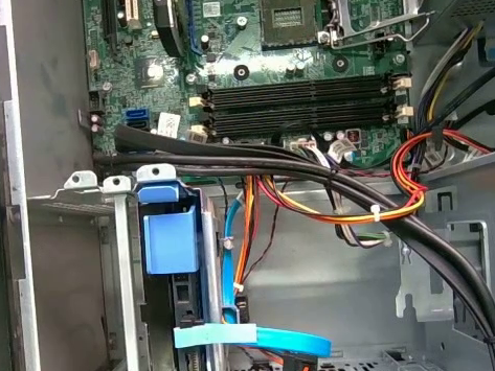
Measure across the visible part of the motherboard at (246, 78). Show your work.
Physical size ≈ 23.9 cm
Opposite edges: (89, 78), (407, 78)
Size in pixels = 407 − 89 = 318 px
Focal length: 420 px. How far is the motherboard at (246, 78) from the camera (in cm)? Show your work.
Distance from the camera = focal length × physical size / size in pixels = 420 × 23.9 / 318 = 31.6 cm
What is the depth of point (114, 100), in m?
0.323
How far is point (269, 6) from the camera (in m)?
0.314
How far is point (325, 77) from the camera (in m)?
0.312
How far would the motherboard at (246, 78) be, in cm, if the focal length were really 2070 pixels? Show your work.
Distance from the camera = focal length × physical size / size in pixels = 2070 × 23.9 / 318 = 155.6 cm
